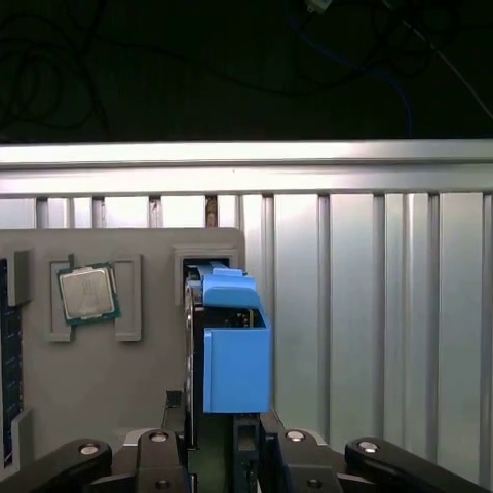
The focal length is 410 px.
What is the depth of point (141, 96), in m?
1.08
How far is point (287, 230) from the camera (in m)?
0.29
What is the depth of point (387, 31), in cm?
108.9
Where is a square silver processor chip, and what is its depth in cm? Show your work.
Pixel: (87, 287)
Endpoints: (84, 267), (90, 318)
Span in pixels = √((90 - 84)² + (318 - 267)²) = 51 px
Actual span ≈ 3.4 cm
Distance from the camera = focal length · actual span / span in pixels = 410 · 3.4 / 51 = 27.3 cm
